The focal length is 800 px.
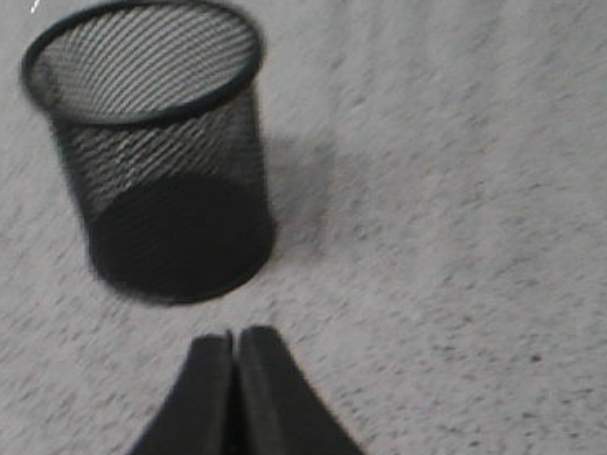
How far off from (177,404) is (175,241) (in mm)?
219

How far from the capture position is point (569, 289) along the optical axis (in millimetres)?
325

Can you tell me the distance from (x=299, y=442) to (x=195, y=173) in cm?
21.0

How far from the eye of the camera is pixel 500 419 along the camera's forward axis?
284 millimetres

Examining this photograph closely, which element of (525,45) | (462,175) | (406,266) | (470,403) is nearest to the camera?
(470,403)

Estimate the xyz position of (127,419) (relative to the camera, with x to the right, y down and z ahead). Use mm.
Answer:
(-62, 68, 288)

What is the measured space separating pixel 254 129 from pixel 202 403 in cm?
22.1

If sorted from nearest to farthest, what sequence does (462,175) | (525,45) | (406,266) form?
(406,266), (462,175), (525,45)

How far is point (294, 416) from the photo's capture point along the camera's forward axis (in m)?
0.089

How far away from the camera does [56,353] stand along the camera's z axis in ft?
1.019

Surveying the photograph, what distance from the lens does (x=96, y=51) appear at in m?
0.321

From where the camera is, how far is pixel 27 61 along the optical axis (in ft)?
0.950

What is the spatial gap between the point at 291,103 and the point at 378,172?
74mm

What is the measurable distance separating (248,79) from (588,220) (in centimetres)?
16.3

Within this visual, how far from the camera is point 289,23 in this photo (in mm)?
492

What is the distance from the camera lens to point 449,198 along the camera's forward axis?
366 millimetres

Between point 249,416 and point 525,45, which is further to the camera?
point 525,45

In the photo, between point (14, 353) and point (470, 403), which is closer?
point (470, 403)

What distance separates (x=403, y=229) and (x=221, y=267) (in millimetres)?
82

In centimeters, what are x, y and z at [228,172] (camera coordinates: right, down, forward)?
(-2.8, -2.0, 29.7)

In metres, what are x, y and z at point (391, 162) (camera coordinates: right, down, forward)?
(0.042, -0.031, 0.388)

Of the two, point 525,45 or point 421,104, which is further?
point 525,45

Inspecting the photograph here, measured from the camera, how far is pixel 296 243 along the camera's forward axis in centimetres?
35.1
